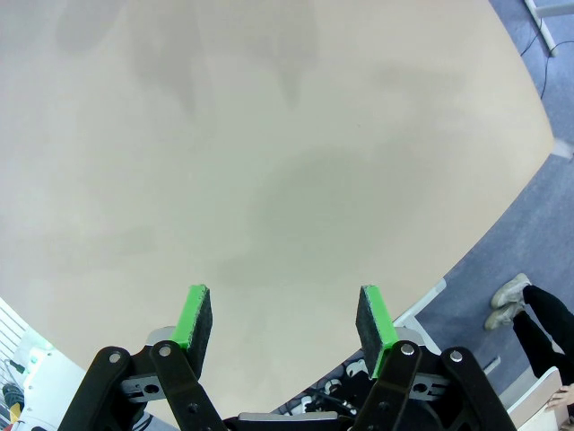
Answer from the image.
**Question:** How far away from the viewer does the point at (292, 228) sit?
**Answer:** 27.6 cm

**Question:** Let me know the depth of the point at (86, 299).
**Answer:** 26.7 cm

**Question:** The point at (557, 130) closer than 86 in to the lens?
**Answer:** yes

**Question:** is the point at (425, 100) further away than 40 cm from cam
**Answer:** no

